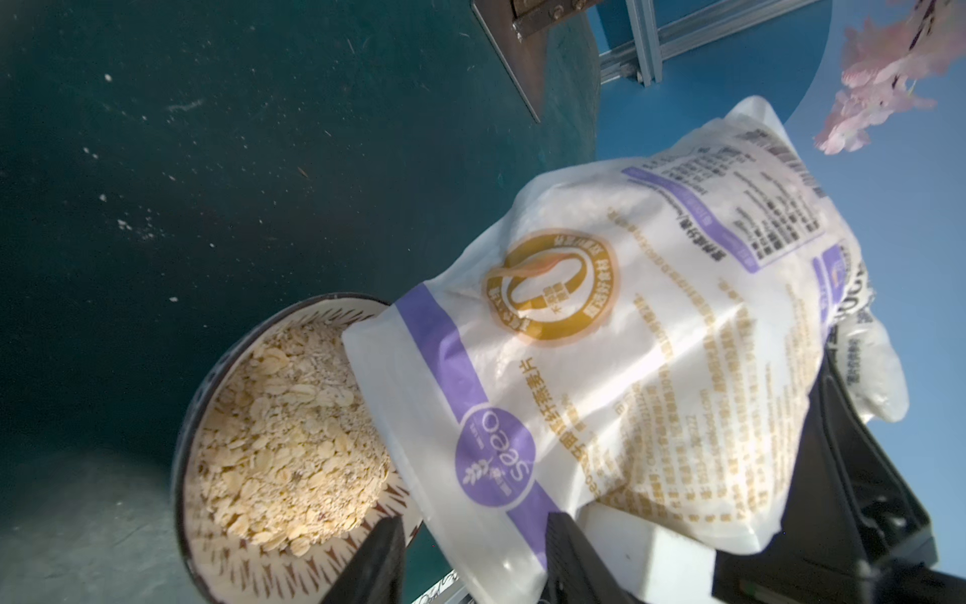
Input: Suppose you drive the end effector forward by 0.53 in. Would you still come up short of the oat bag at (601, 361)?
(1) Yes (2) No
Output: (1) Yes
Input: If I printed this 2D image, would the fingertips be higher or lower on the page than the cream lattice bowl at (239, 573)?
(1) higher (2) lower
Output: (1) higher
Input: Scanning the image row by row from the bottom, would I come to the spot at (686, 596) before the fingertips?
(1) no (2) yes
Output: (2) yes
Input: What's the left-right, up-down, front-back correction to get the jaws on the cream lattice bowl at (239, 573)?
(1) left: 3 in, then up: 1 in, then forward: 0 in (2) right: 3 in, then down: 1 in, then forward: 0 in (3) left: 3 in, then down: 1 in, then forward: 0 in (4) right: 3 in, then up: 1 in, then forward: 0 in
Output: (3) left: 3 in, then down: 1 in, then forward: 0 in
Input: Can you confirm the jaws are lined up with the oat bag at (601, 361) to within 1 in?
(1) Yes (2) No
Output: (2) No
